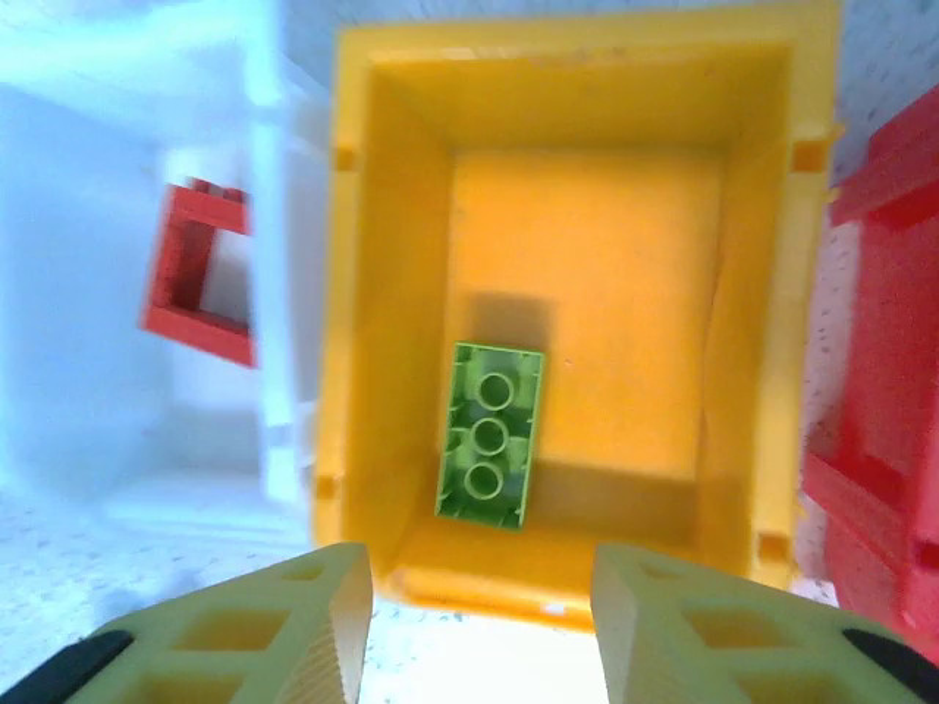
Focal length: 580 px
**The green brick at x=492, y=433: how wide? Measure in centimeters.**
3.1 centimeters

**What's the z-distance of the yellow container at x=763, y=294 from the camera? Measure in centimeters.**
13.5 centimeters

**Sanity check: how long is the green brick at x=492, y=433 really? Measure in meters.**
0.063 meters

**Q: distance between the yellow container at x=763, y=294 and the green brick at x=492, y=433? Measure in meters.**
0.100 meters

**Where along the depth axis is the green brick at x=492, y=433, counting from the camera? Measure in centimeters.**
20.2 centimeters

